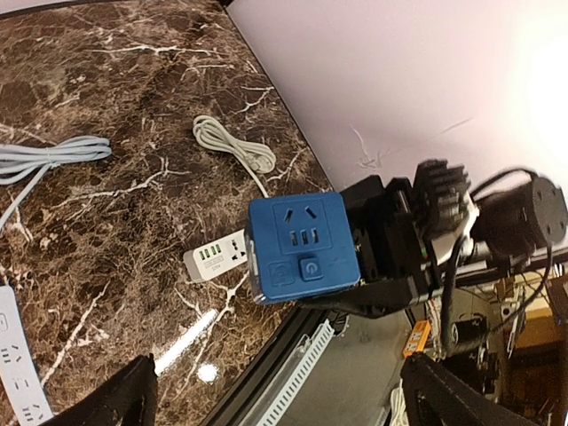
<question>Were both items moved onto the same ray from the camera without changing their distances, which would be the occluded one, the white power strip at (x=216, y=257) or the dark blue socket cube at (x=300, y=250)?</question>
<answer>the white power strip</answer>
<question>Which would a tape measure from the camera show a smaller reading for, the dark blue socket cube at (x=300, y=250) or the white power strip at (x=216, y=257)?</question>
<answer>the dark blue socket cube</answer>
